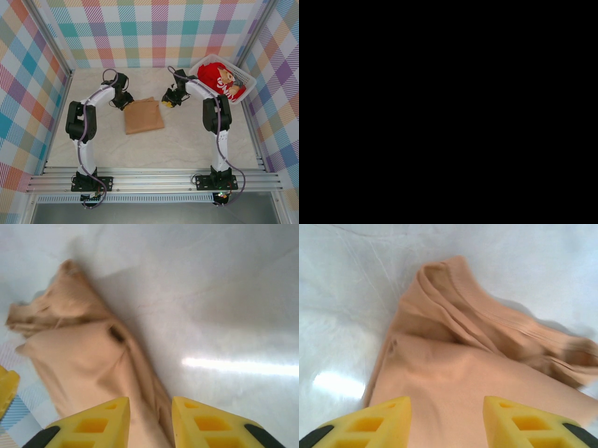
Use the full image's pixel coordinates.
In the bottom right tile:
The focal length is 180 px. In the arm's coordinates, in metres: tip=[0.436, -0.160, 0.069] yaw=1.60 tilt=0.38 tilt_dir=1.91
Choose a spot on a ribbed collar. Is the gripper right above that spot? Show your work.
Ribbed collar: at (454, 283)
Where the gripper would land: (429, 373)
Gap right in the image ≈ 0.022 m
Gap up in the image ≈ 0.057 m
Image right, in the arm's axes = (cos(yaw), sin(yaw)) = (cos(1.60), sin(1.60)) = (-0.029, 1.000)
Image up, in the arm's axes = (-sin(yaw), cos(yaw)) = (-1.000, -0.029)
Move = gap right * image right + gap up * image up = 0.022 * (-0.029, 1.000) + 0.057 * (-1.000, -0.029) = (-0.058, 0.020) m
New position = tip + move = (0.436, -0.160) + (-0.058, 0.020) = (0.378, -0.140) m
Length of the move = sqrt((-0.058)^2 + 0.020^2) = 0.061 m
Lined up (within 0.02 m)? 0.061 >= 0.02, so no
